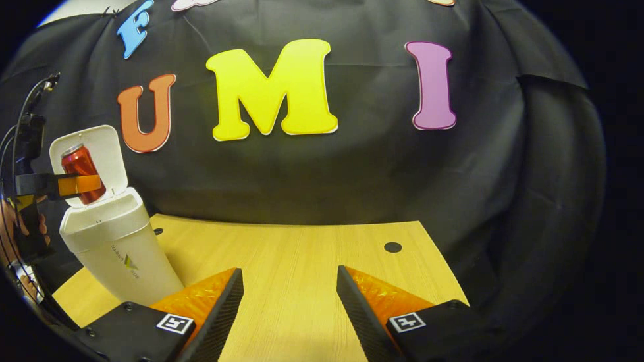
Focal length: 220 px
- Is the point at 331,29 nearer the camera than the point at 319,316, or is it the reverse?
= point at 319,316
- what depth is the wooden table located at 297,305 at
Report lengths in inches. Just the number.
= 15.8
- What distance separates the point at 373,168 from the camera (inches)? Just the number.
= 23.7
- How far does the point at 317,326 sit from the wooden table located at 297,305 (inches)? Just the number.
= 3.2
